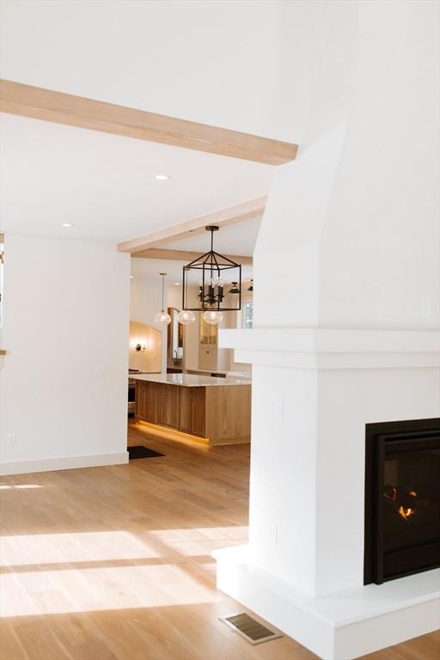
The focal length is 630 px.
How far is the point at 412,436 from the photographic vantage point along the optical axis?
3383 mm

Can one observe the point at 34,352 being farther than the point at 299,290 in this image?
Yes

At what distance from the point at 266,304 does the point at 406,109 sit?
1242 mm

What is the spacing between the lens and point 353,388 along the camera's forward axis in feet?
10.5

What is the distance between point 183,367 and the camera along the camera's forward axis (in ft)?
47.8

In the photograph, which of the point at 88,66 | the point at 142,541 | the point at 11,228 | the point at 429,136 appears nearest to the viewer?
the point at 88,66

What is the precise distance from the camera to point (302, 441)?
3164 mm

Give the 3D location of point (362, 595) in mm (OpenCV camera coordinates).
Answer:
(692, 1289, 3076)

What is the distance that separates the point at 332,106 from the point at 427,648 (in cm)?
266

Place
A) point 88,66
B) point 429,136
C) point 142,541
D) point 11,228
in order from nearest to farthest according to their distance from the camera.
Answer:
1. point 88,66
2. point 429,136
3. point 142,541
4. point 11,228

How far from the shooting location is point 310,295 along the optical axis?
3131mm

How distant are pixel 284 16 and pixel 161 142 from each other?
906 mm

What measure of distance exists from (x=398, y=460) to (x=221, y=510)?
7.30 feet

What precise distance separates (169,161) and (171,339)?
1111 cm

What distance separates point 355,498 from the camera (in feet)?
10.5

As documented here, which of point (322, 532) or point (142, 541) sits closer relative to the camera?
point (322, 532)

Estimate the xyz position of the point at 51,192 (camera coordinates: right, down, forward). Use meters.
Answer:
(-1.26, -1.02, 4.71)

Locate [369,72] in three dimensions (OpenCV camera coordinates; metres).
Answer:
(0.74, -1.28, 3.14)

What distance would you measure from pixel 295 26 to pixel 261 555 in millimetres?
2787

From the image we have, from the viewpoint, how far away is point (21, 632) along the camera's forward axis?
10.0 ft

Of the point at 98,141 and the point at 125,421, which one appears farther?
the point at 125,421

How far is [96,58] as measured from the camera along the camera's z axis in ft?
9.03

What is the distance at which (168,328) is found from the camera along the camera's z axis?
14.1 metres
